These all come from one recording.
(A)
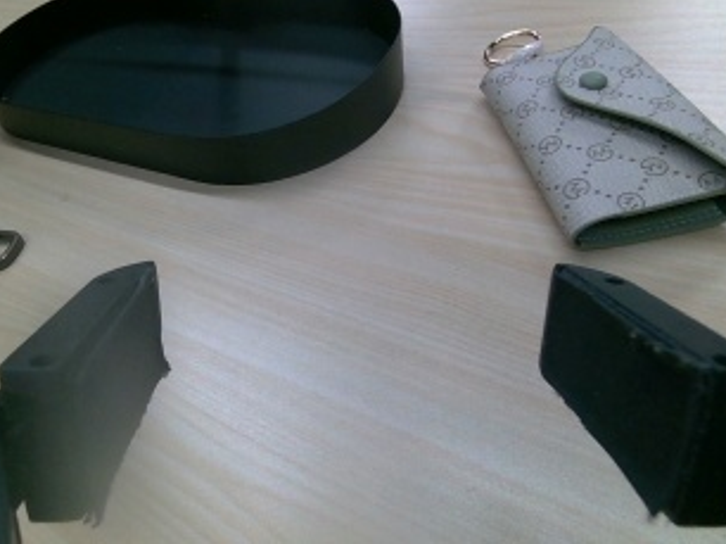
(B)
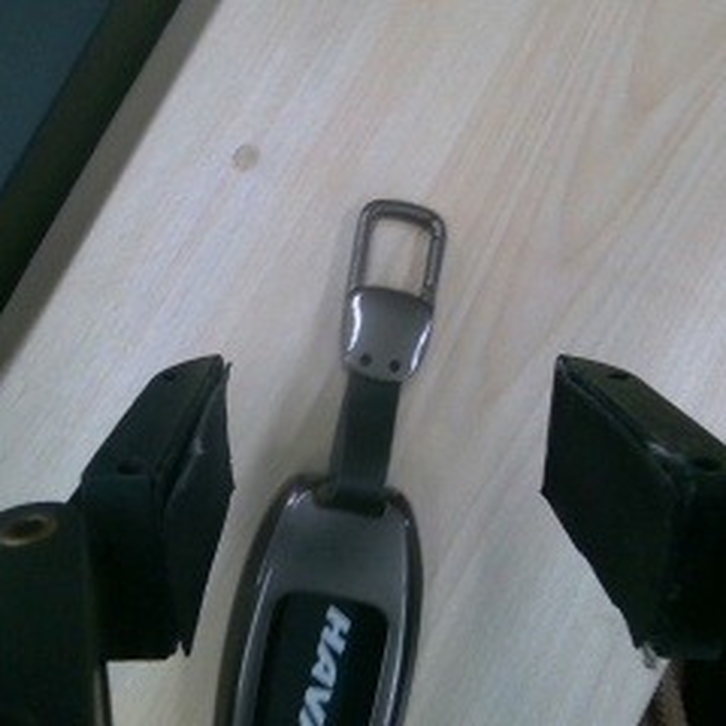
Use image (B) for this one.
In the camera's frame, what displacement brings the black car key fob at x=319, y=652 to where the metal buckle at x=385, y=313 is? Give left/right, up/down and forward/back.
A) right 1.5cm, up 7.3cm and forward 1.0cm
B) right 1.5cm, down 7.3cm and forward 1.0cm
A) right 1.5cm, up 7.3cm and forward 1.0cm
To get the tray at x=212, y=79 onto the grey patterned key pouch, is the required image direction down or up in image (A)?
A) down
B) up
A) down
